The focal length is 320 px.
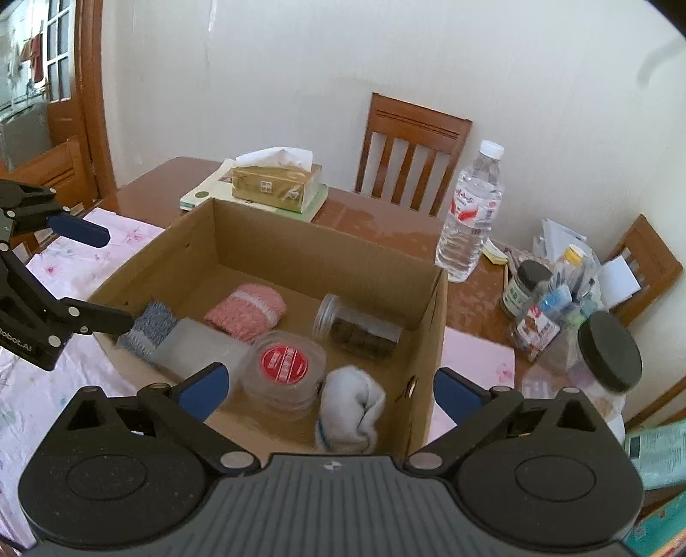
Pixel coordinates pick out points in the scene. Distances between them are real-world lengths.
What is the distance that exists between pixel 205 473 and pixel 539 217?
56.26 inches

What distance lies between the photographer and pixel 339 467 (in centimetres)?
5.4

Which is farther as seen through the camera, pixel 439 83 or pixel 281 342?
pixel 439 83

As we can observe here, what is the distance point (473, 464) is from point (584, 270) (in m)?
0.388

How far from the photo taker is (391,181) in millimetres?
1222

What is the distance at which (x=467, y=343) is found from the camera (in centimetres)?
39.0

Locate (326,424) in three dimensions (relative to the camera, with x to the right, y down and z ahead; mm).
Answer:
(-5, 107, 248)

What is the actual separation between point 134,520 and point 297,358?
26.5 cm

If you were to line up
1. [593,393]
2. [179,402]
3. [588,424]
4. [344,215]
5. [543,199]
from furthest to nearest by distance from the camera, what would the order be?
[543,199] → [344,215] → [593,393] → [179,402] → [588,424]

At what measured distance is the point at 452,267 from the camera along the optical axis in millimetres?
469

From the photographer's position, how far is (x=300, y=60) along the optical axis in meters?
1.029

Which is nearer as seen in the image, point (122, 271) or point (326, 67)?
point (122, 271)

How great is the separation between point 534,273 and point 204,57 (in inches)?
61.68

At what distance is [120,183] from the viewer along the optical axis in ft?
5.799

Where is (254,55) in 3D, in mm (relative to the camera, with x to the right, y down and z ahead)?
(-338, -1024, 1053)

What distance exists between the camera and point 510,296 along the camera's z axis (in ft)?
1.415

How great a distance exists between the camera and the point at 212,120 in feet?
4.312

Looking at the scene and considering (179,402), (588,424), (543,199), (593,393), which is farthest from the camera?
(543,199)

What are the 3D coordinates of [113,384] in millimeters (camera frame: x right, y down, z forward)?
(-237, 97, 276)

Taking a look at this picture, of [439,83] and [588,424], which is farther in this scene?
[439,83]

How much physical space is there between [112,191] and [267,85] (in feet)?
4.605

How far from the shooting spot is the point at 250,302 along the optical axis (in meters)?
0.341

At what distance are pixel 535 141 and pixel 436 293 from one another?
1.083 m
